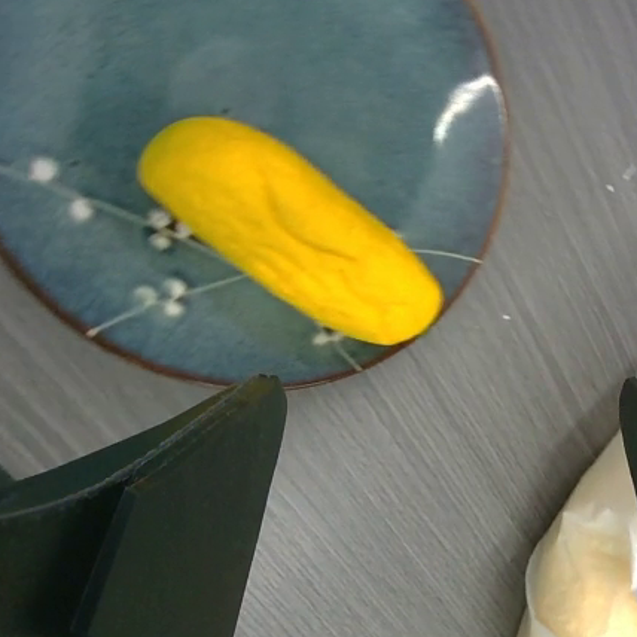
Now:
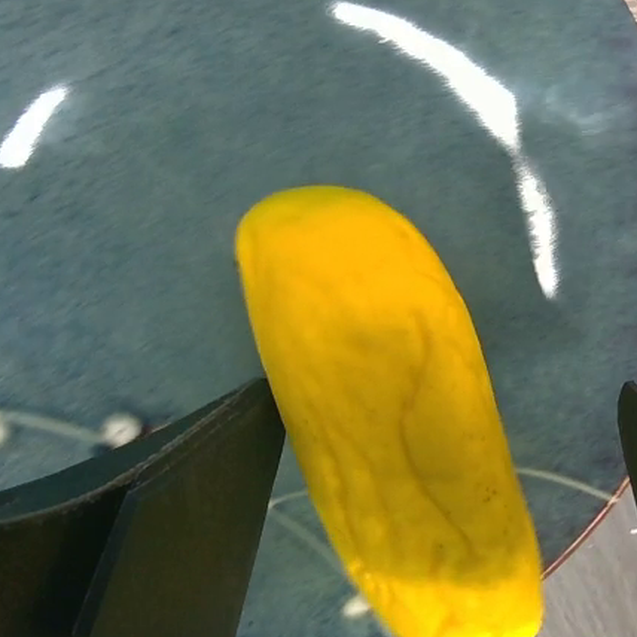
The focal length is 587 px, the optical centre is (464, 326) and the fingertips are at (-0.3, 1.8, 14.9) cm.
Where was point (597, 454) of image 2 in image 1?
[463, 234]
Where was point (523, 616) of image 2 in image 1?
[421, 291]
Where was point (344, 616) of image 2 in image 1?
[314, 346]
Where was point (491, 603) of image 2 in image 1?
[393, 289]
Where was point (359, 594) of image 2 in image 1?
[321, 331]
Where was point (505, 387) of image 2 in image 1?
[399, 198]
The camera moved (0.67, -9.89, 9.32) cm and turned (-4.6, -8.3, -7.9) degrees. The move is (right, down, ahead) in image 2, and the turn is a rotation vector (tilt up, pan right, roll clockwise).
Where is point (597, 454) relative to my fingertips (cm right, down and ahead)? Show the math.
In image 1: (463, 234)
Lens distortion: small
Corrected for the turn = (463, 234) rotated by (4.6, 8.3, 7.9) degrees = (565, 190)
Shift in y = 190 - 454 = -264 px
Pixels from centre = 190 - 326 = -136 px
Depth = (focal length × move down - pixels from centre × move ahead) / shift = (587 × (-9.89) - (-136) × 9.32) / (-264) = (-5805.43 - (-1267.52)) / (-264) = -4537.91 / (-264) = 17.2 cm
Right of the camera = (x - centre x) × depth / focal length = (597 - 464) × 17.2 / 587 = 3.9 cm
Down from the camera = (y - centre y) × depth / focal length = (454 - 326) × 17.2 / 587 = 3.8 cm
Offset = (right, down, depth) - fingertips = (3.9, 3.8, 17.2) - (-0.3, 1.8, 14.9) = (4.2, 2.0, 2.3) cm
Between the fingers? no
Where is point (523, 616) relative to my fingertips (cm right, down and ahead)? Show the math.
In image 1: (421, 291)
Lens distortion: small
Corrected for the turn = (421, 291) rotated by (4.6, 8.3, 7.9) degrees = (515, 244)
Shift in y = 244 - 616 = -372 px
Pixels from centre = 244 - 326 = -82 px
Depth = (focal length × move down - pixels from centre × move ahead) / shift = (587 × (-9.89) - (-82) × 9.32) / (-372) = (-5805.43 - (-764.24)) / (-372) = -5041.19 / (-372) = 13.6 cm
Right of the camera = (x - centre x) × depth / focal length = (523 - 464) × 13.6 / 587 = 1.4 cm
Down from the camera = (y - centre y) × depth / focal length = (616 - 326) × 13.6 / 587 = 6.7 cm
Offset = (right, down, depth) - fingertips = (1.4, 6.7, 13.6) - (-0.3, 1.8, 14.9) = (1.7, 4.9, -1.3) cm
Between the fingers? no
